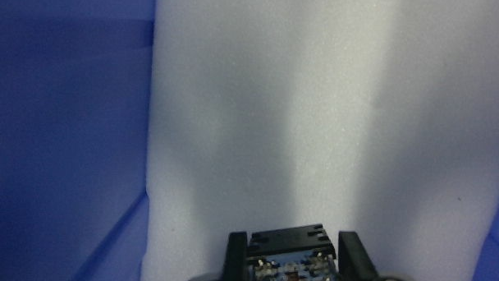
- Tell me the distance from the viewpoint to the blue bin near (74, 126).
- approximately 0.116 metres
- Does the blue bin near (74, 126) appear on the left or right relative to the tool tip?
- left
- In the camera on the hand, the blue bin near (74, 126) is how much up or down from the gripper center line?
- 0.060 metres up
